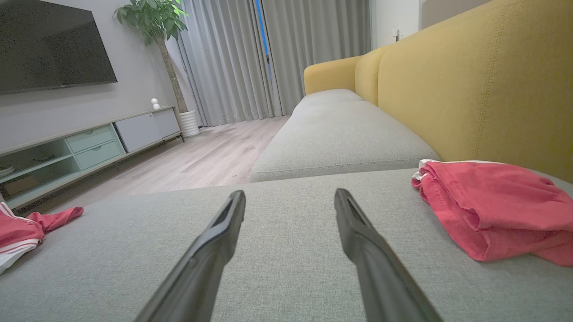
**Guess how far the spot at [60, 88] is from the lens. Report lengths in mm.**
The spot at [60, 88] sits about 1853 millimeters away.

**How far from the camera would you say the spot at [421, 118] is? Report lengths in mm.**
That's 729 millimeters.

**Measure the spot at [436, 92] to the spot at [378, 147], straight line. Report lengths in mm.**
It's about 233 millimeters.

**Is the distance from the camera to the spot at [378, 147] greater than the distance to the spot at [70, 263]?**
yep

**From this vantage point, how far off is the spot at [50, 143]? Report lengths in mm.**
1659 millimeters, roughly.

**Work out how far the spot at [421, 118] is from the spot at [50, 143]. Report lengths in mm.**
About 2496 millimeters, straight-line.

